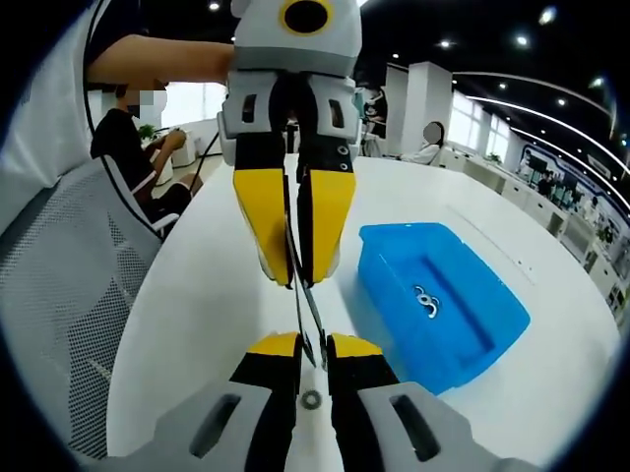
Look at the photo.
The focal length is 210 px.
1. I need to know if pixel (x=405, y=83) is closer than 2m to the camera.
no
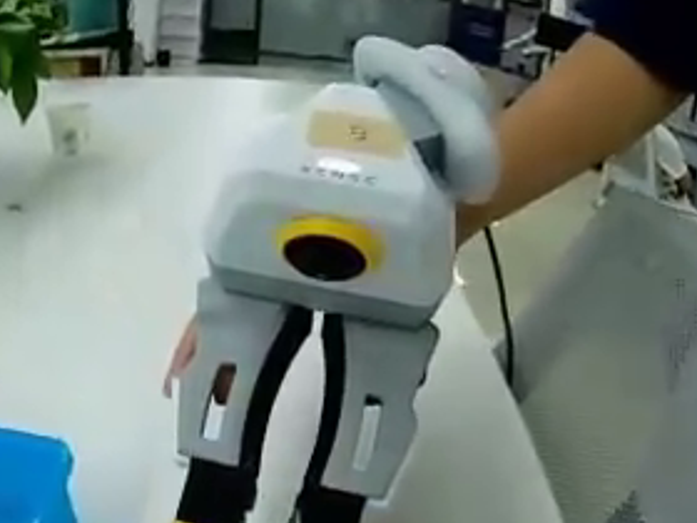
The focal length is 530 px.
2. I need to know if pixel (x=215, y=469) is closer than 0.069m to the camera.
no
